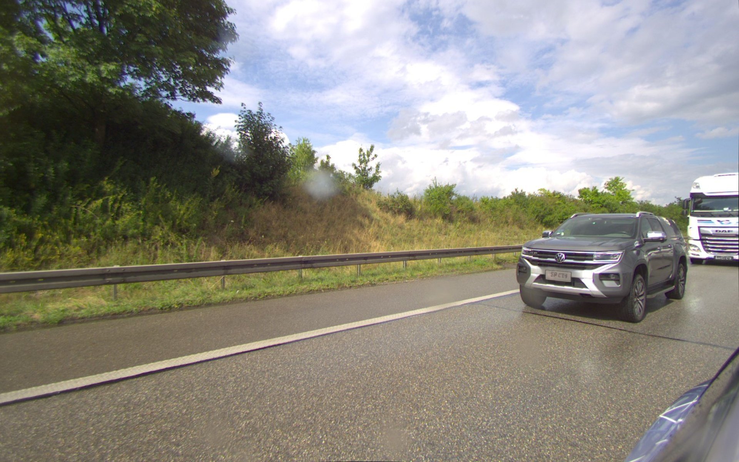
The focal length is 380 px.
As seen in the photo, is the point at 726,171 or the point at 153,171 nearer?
the point at 153,171

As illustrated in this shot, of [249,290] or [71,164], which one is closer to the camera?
[249,290]

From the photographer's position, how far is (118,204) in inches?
418

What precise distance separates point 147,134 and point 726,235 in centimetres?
2321

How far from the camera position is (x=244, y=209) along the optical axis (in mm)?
13496

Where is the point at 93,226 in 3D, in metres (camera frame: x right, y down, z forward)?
(-6.94, 0.00, 9.78)

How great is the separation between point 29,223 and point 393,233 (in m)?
14.8

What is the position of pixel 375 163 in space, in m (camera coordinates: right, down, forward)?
(0.74, -4.06, 25.34)

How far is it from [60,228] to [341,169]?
1631 cm

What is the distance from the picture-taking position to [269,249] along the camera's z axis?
41.0 ft

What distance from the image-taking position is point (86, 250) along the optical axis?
9545 millimetres

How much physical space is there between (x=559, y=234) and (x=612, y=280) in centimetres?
137

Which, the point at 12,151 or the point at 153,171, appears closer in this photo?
the point at 12,151

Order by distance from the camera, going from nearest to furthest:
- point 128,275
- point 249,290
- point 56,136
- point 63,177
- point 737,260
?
point 128,275
point 249,290
point 63,177
point 56,136
point 737,260

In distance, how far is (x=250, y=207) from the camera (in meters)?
14.2

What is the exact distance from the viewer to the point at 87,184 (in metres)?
10.4

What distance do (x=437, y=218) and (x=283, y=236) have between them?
47.5 ft

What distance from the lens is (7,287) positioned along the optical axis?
5786 millimetres

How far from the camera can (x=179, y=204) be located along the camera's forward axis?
11.8 metres

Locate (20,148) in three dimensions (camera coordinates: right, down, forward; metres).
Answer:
(-8.61, -1.87, 9.56)

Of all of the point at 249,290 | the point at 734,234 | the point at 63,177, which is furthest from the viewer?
the point at 734,234

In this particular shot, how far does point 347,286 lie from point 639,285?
5959 millimetres

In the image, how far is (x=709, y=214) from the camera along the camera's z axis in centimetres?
1645
